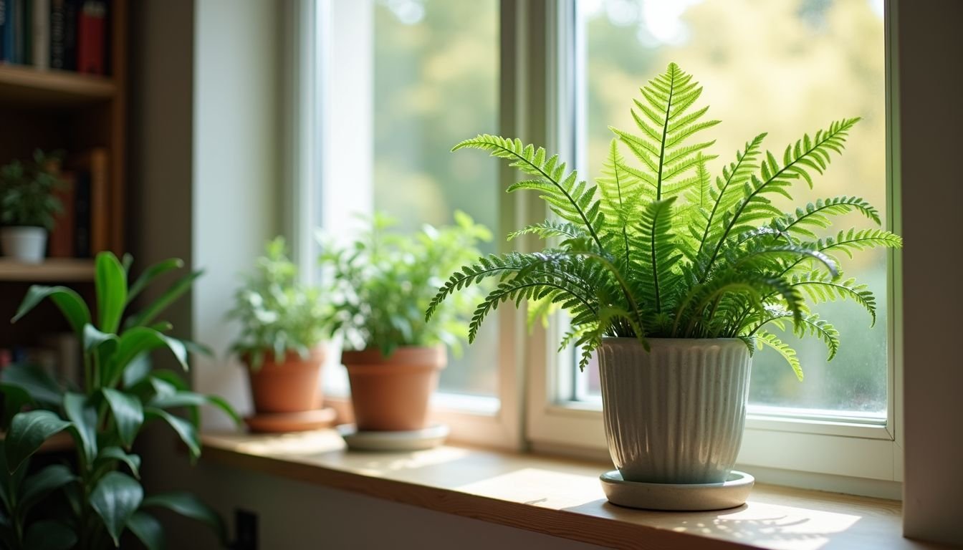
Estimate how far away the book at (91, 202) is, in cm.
205.1
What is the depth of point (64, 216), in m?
2.06
